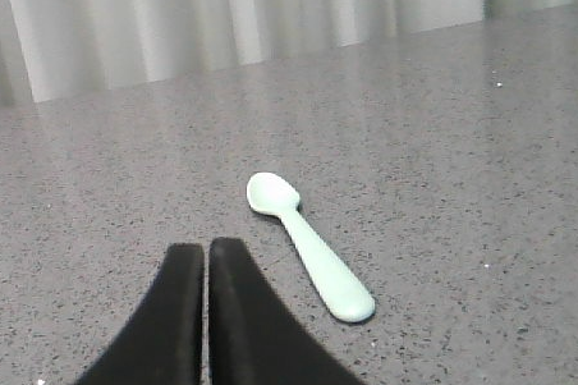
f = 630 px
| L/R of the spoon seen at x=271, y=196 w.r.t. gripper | right |
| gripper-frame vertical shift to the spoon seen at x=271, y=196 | down: 12.7cm |
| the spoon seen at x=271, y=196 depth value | 42.3cm |
